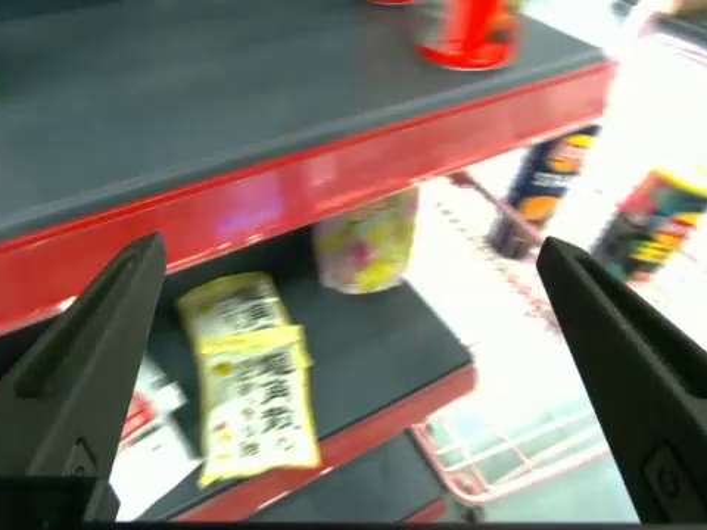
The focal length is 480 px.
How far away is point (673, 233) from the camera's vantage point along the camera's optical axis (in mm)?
491

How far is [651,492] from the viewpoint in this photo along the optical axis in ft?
0.296

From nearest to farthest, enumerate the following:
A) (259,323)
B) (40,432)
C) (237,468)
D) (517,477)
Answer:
(40,432) → (237,468) → (259,323) → (517,477)

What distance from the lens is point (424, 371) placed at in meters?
0.649

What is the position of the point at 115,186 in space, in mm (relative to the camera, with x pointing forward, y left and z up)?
(233, 119, 39)

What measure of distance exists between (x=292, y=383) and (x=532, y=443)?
0.759 m

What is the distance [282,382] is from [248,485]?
124mm

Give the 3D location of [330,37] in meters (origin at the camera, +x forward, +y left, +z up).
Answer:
(0.368, 0.018, 0.172)

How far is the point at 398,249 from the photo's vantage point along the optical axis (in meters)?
0.716

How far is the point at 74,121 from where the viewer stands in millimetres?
280

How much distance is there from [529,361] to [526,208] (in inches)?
30.55

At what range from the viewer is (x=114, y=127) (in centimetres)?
27.4

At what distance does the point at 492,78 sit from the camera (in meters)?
0.320

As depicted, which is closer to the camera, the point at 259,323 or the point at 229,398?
the point at 229,398

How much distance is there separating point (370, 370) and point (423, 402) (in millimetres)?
81

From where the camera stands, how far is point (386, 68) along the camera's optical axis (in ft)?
1.074

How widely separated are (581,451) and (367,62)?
1.084 m

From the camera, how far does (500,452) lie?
1092mm

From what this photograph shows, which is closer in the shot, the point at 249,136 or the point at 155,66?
the point at 249,136

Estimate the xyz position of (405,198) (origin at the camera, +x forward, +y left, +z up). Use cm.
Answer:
(69.3, -7.3, 9.4)

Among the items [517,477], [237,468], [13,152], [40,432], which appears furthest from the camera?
[517,477]

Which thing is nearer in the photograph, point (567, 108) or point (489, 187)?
point (567, 108)

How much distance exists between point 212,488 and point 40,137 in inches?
16.25
